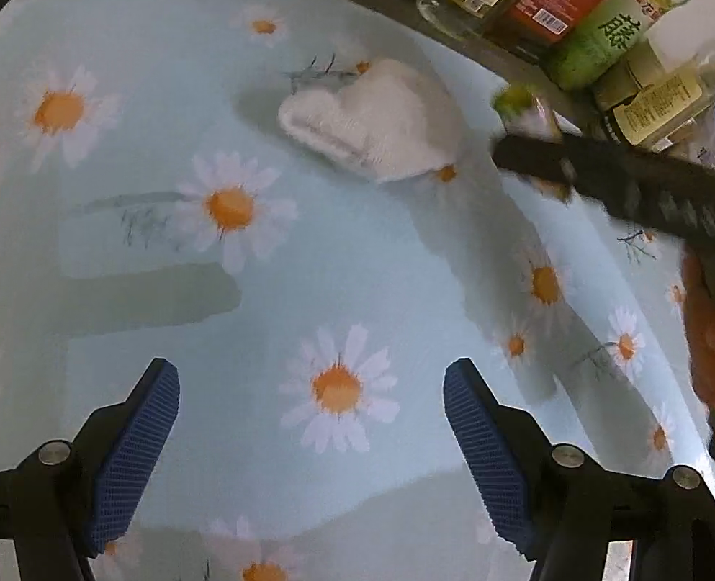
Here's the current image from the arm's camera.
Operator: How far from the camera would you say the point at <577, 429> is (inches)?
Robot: 10.4 in
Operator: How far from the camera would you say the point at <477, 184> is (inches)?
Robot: 10.8 in
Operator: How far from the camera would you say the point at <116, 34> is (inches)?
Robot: 7.7 in
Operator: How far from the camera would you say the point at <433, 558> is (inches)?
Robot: 8.0 in
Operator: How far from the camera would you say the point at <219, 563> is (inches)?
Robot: 6.4 in
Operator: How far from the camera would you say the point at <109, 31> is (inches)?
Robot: 7.6 in
